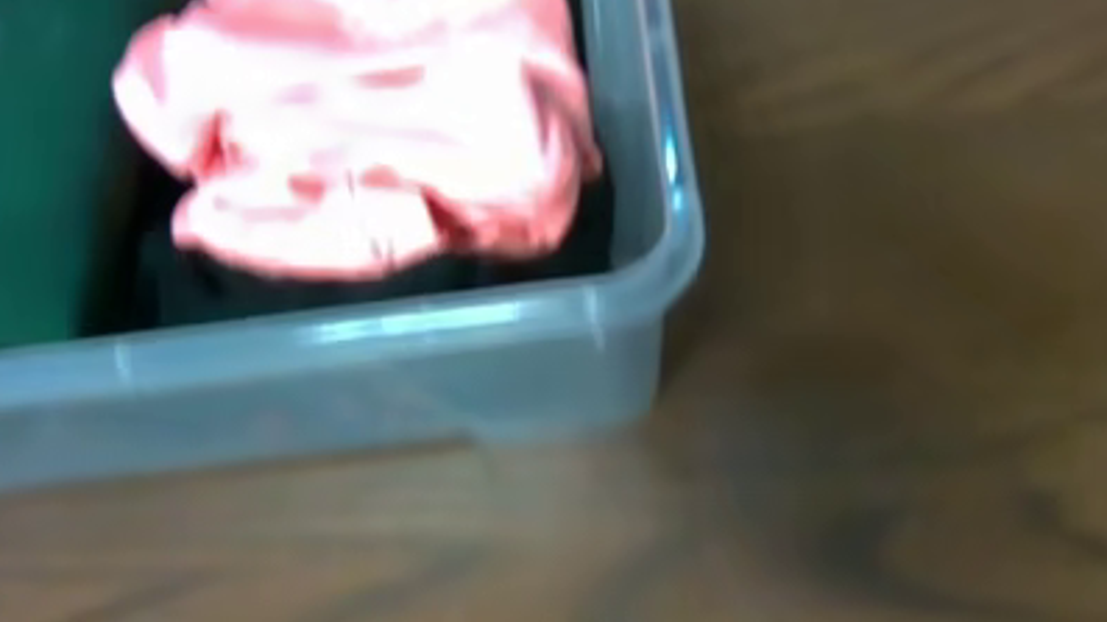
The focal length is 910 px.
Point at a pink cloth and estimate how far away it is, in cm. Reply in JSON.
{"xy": [355, 90], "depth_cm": 24.6}
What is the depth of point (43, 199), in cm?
25.4
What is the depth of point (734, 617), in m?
0.333
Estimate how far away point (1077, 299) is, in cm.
37.5
